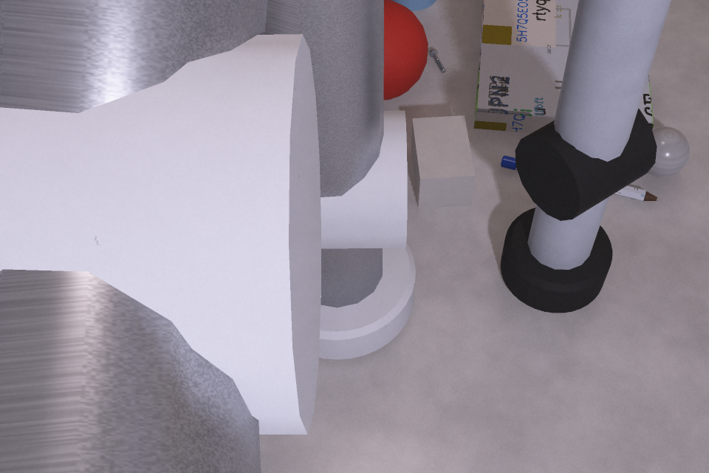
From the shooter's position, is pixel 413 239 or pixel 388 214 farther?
pixel 413 239

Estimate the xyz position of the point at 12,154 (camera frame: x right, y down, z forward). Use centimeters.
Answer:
(-5.7, -1.4, 14.3)

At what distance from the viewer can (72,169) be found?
0.142 metres

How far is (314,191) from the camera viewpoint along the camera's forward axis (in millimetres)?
196

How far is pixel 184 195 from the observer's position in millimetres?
141

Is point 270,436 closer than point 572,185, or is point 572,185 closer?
point 572,185

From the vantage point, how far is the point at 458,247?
24.92 inches

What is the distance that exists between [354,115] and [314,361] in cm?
24.4

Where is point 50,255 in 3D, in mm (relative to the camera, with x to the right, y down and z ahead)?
(-50, 3, 140)

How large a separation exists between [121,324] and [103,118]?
0.035 metres

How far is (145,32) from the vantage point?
0.148 metres

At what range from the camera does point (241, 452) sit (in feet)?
0.478

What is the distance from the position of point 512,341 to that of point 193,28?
46.7 cm

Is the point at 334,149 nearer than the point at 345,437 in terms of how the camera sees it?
Yes

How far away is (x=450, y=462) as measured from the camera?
538 millimetres

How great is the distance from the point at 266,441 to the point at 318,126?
0.228 m

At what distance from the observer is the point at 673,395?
22.05 inches
